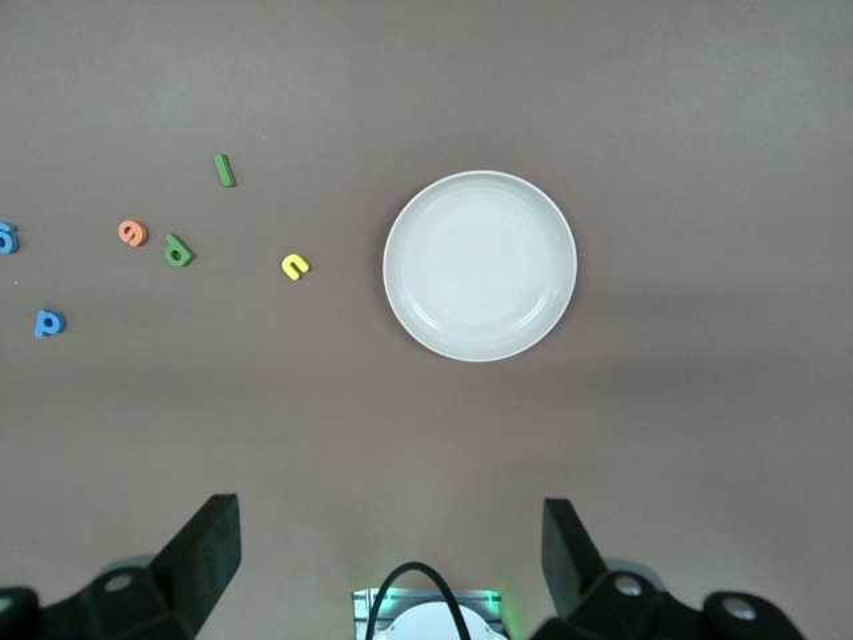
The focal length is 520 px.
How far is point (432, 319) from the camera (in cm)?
56.0
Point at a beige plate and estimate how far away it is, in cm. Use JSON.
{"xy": [480, 267], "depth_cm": 54.7}
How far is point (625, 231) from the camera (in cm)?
53.7
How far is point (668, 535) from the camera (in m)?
0.64
